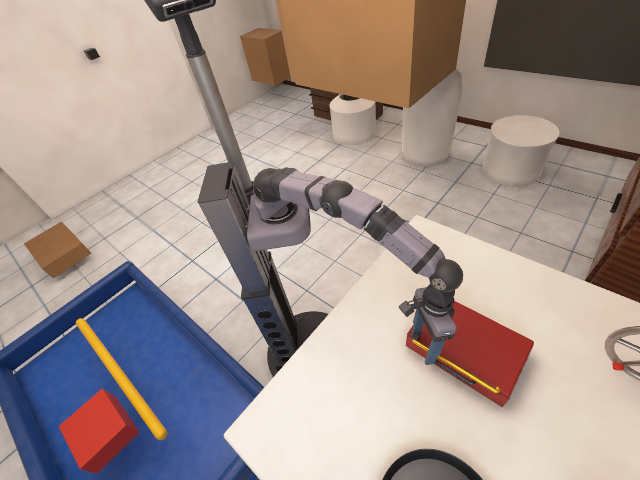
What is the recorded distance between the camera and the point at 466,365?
2.830ft

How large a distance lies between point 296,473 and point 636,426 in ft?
2.69

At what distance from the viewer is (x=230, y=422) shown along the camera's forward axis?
1.46 metres

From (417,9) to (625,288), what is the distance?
1.73 metres

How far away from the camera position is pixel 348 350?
101.3 cm

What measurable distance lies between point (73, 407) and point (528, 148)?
3.10m

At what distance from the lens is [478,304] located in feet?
3.47

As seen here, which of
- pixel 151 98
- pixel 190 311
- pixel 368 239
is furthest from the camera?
pixel 151 98

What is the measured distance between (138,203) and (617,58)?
3926 mm

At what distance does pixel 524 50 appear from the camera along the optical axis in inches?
101.21

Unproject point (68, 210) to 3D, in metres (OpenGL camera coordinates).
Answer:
(-2.418, 0.284, -3.191)

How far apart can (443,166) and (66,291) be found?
3.14m

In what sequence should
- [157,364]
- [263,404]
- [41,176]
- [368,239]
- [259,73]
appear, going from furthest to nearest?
[259,73], [41,176], [368,239], [157,364], [263,404]

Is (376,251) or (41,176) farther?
(41,176)

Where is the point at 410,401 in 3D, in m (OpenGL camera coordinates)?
(0.243, -0.434, -0.891)

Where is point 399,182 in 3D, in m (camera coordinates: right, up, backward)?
(0.669, 0.484, -2.793)

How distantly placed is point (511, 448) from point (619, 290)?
55.27 inches

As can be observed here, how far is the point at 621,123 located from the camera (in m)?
2.49

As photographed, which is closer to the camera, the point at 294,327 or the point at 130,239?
the point at 294,327

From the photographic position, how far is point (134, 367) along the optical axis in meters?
1.70

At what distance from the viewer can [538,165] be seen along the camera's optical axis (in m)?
2.43

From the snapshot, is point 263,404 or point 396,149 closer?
point 263,404

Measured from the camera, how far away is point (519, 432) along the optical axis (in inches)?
31.90
